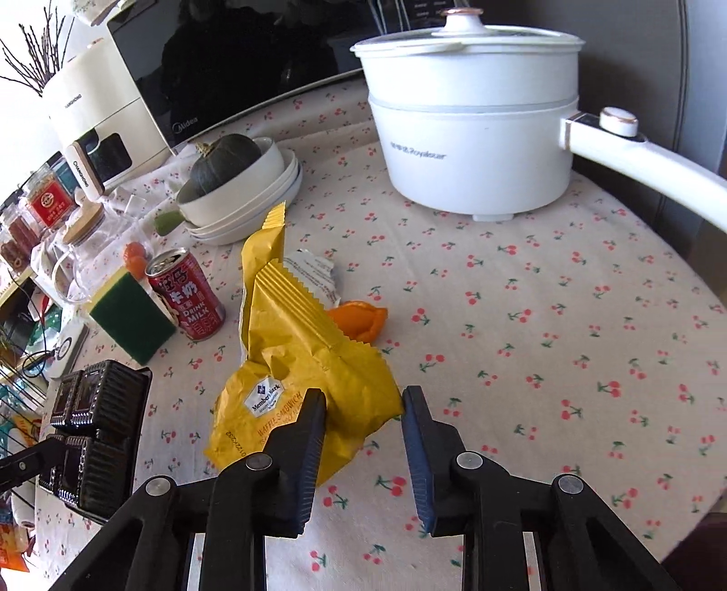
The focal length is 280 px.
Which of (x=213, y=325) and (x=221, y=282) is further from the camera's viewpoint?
(x=221, y=282)

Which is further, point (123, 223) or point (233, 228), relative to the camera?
point (123, 223)

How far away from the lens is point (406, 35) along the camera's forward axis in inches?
11.37

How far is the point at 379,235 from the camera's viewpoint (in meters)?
0.331

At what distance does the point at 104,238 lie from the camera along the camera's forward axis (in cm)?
44.6

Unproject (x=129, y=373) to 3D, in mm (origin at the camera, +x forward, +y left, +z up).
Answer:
(175, 153, -44)

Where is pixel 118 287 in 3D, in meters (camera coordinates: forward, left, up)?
(0.256, 0.235, 0.018)

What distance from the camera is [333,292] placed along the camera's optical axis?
284mm

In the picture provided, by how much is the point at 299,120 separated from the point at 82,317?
18.65 inches

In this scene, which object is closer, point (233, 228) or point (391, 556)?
point (391, 556)

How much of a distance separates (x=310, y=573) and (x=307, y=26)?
55.4 cm

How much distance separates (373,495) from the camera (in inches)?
6.80

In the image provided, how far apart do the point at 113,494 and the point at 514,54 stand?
394mm

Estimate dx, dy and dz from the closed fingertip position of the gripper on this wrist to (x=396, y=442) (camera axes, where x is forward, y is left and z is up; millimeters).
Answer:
(63, -19, -48)

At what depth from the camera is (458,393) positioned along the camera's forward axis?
0.667ft

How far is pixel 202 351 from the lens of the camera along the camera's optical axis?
29.3cm

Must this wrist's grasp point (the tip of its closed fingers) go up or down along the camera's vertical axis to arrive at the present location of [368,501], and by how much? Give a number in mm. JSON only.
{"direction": "down", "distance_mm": 78}

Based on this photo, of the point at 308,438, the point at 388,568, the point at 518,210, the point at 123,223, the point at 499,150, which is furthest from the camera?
the point at 123,223

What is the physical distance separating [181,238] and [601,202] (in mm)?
569

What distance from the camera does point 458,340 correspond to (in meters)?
0.230

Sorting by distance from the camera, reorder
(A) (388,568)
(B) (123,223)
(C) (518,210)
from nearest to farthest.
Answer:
(A) (388,568) < (C) (518,210) < (B) (123,223)

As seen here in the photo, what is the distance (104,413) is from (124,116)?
52.5cm

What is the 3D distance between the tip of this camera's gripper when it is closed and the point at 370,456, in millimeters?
83

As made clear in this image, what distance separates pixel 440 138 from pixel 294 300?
0.208 metres

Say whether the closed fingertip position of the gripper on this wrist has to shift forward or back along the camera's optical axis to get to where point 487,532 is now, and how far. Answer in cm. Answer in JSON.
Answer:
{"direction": "back", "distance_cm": 7.7}

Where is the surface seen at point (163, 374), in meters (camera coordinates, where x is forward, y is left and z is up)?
(0.286, 0.201, -0.069)

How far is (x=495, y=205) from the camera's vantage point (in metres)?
0.287
